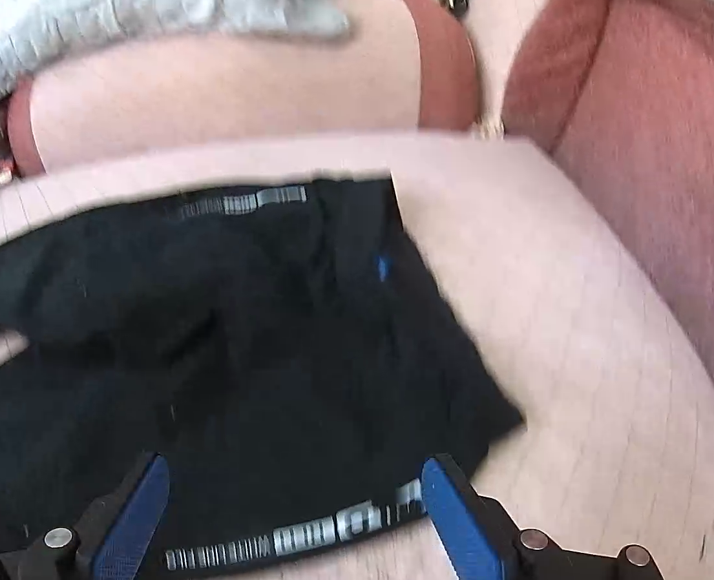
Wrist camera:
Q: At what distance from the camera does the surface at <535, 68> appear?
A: 49.8 cm.
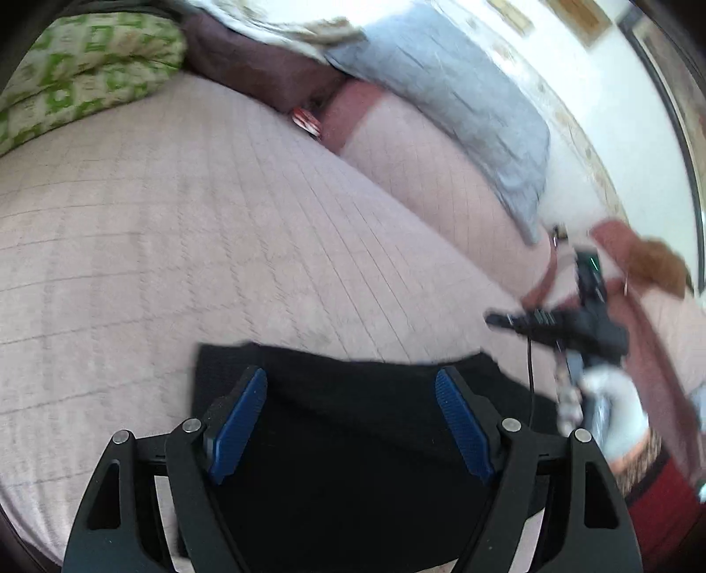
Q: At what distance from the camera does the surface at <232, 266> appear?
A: 18.3 cm.
